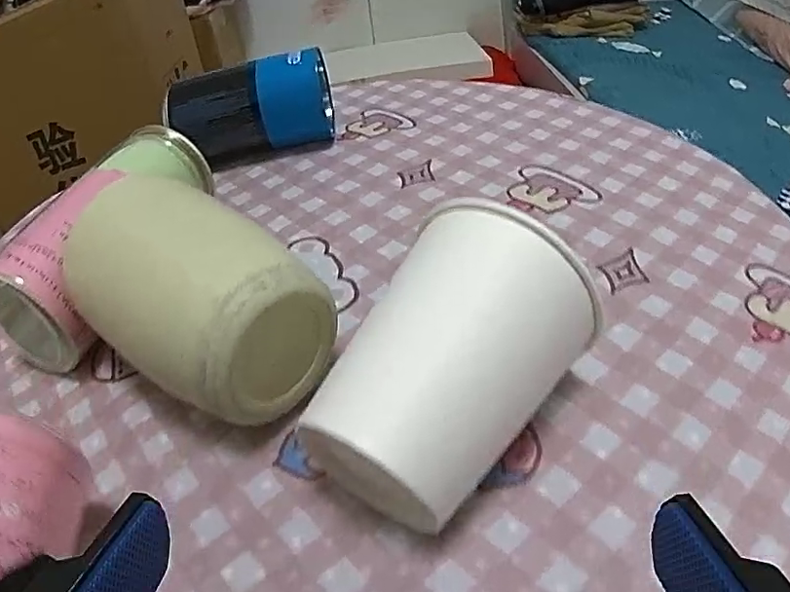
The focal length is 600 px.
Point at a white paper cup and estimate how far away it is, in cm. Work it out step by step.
Pixel: (491, 307)
Endpoints: (374, 308), (531, 415)
Apparent size = √((531 − 374)² + (415 − 308)²) = 190 px
Real size ≈ 5.7 cm
Distance from the camera = focal length × real size ÷ apparent size = 600 × 5.7 ÷ 190 = 18.0 cm
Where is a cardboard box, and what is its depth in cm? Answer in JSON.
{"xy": [42, 91], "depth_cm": 85.5}
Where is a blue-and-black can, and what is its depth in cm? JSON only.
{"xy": [242, 113], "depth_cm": 36.4}
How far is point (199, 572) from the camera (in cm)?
18.3
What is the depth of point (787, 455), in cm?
18.0
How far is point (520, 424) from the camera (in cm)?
18.0
